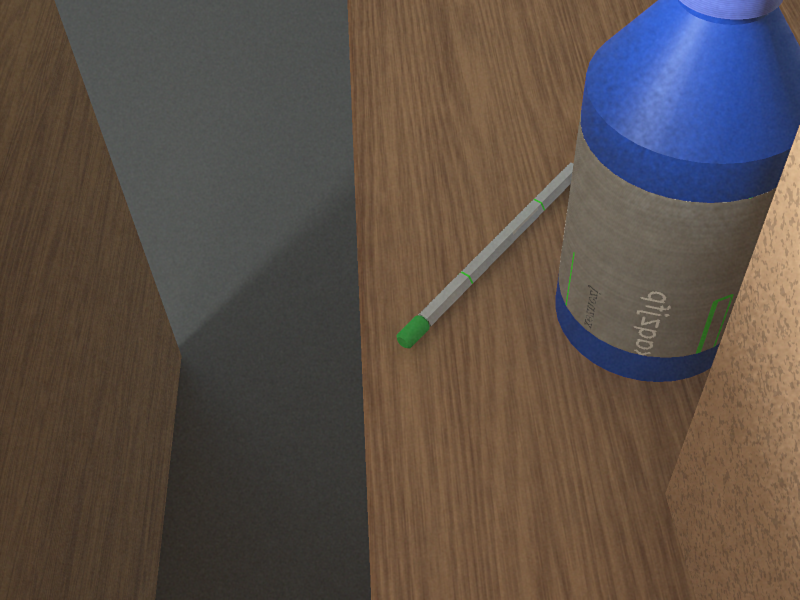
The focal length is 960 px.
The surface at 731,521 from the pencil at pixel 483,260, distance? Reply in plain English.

~6 in

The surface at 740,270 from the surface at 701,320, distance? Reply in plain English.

~1 in

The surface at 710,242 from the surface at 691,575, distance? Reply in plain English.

~4 in

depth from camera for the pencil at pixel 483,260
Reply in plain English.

Somewhere near 15 in.

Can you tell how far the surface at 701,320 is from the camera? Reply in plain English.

Its depth is about 13 in.

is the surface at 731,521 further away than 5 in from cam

yes

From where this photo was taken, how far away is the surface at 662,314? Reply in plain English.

That's 12 in.

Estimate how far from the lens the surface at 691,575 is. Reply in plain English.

Maybe 12 in.

